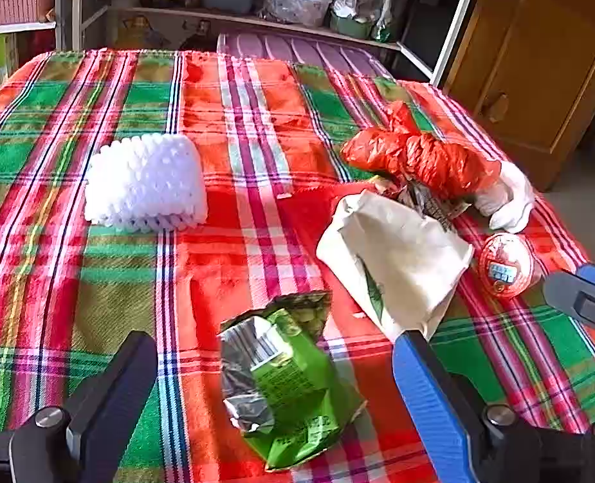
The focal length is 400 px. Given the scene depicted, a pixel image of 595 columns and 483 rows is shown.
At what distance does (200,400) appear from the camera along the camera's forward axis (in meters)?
0.163

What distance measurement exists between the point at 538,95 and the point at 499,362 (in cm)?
143.1

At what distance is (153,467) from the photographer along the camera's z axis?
13.4cm

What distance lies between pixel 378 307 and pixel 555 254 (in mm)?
237

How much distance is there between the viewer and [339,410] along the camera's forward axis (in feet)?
0.472

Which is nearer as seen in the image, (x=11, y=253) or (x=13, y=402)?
(x=13, y=402)

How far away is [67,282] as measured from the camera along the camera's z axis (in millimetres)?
185

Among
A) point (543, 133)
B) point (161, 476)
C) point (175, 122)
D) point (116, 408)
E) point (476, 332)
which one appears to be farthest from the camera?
point (543, 133)

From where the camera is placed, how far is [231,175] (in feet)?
0.926

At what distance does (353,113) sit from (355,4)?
2.982 feet

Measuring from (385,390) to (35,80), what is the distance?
1.415 feet

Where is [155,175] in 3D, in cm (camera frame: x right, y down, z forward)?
(-7.8, -3.6, 20.6)

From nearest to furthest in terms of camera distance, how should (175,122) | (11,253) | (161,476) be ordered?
(161,476) → (11,253) → (175,122)

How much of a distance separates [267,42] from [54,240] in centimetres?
111.4

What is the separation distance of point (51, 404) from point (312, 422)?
0.375 ft

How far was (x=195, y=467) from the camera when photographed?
139 mm

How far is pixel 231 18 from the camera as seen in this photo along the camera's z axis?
1077 millimetres

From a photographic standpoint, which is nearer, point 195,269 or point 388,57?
point 195,269

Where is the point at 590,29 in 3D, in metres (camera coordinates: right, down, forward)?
(1.128, -0.786, 1.025)

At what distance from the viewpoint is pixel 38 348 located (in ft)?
0.505

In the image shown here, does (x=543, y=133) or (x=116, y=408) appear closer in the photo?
(x=116, y=408)

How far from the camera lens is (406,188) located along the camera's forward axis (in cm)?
26.9

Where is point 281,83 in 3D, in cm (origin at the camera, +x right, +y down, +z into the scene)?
(-1.6, -17.3, 40.9)
